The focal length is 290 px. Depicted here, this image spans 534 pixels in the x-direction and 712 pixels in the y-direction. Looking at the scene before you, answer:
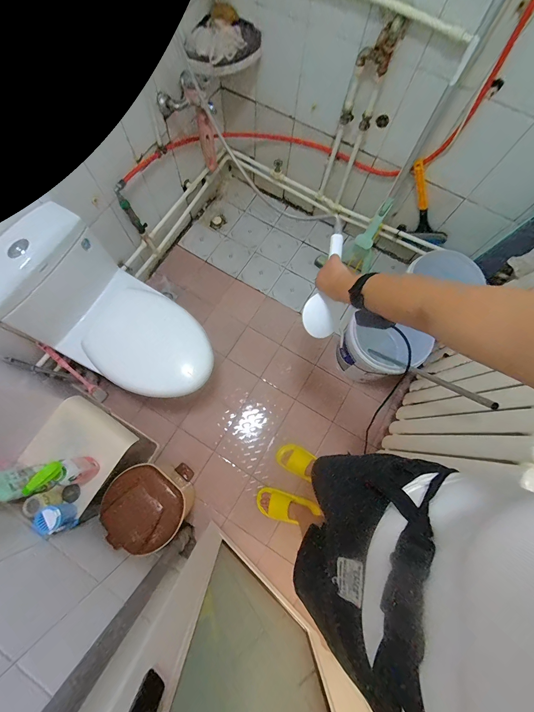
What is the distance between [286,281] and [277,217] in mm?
384

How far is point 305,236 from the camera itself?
1656 mm

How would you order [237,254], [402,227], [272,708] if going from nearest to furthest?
[272,708], [402,227], [237,254]

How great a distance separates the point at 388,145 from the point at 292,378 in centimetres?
101.4

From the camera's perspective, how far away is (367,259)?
1546mm

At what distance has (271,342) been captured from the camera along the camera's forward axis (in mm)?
1458

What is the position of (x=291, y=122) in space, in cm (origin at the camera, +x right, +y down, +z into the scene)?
(9.8, -100.3, 126.6)

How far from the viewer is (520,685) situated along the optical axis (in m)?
0.169

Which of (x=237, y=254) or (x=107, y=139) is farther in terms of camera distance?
(x=237, y=254)

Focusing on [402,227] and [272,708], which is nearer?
[272,708]

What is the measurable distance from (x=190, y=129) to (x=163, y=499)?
4.646 ft

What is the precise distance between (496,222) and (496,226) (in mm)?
22

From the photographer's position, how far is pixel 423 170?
114.4 centimetres

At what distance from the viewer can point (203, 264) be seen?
5.086ft

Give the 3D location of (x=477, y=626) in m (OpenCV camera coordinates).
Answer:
(0.149, 0.194, 0.208)

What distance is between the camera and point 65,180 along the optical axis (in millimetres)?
929

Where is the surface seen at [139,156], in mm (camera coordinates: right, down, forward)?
(-501, -774, 1112)

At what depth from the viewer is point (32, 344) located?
106.5cm

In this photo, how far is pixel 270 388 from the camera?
4.598ft

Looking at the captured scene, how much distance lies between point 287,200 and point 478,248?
95.6 centimetres

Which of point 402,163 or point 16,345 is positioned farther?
point 402,163

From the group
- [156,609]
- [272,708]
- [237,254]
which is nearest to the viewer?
[156,609]

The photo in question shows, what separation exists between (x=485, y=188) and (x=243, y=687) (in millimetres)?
1991
